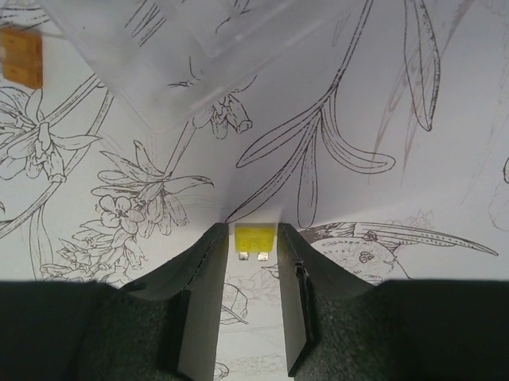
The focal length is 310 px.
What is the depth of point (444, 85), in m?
0.125
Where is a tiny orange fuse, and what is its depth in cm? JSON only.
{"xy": [20, 47], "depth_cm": 11.2}
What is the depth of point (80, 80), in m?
0.119
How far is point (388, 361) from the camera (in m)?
0.034
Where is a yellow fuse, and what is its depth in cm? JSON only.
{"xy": [253, 237], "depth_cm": 15.0}
